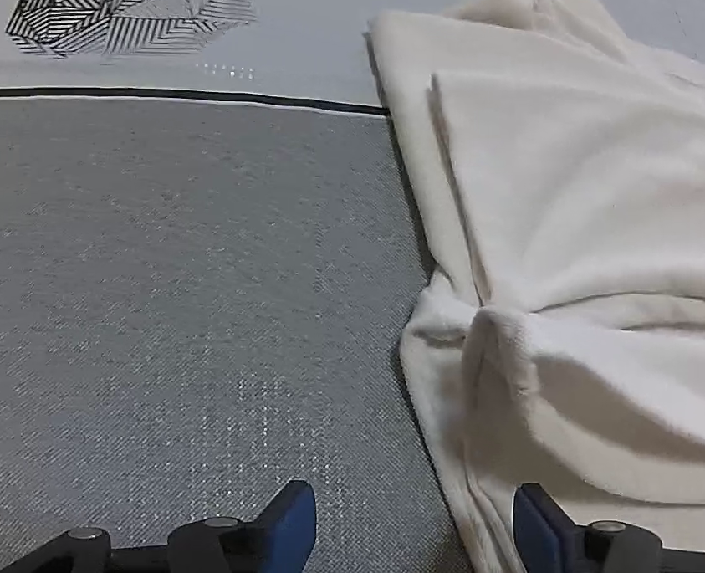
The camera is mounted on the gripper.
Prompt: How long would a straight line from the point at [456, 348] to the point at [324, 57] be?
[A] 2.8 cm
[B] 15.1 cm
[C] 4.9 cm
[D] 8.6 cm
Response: [B]

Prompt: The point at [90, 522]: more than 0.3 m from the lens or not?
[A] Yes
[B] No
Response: [B]

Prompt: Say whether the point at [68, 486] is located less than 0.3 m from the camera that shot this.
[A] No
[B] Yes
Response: [B]

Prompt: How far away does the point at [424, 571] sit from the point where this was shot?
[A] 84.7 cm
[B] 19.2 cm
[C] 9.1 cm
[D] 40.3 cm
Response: [B]

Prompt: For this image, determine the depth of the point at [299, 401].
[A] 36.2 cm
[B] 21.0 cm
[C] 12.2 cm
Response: [B]

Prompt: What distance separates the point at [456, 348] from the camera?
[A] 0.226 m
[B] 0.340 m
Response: [A]

